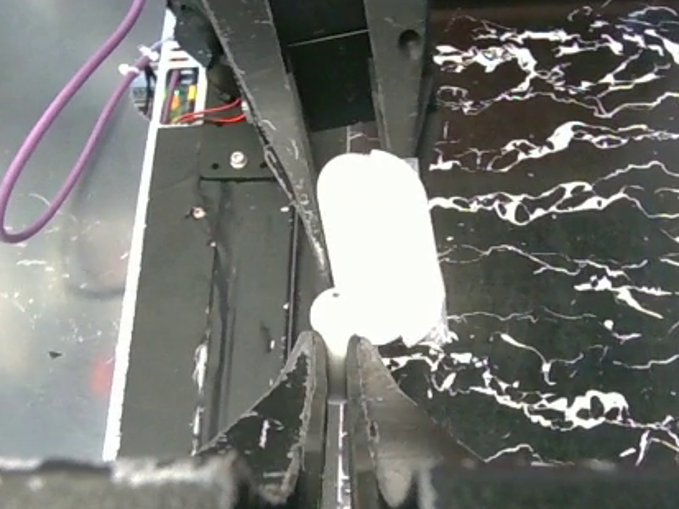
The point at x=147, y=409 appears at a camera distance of 47 cm.
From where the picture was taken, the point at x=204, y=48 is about 46 cm away.
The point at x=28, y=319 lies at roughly 50 cm from the camera.
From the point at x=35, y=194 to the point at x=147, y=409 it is 21 cm.
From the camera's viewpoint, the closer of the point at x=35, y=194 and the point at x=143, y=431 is the point at x=143, y=431.
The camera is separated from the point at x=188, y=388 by 48 cm.
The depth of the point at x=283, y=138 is 22 cm.
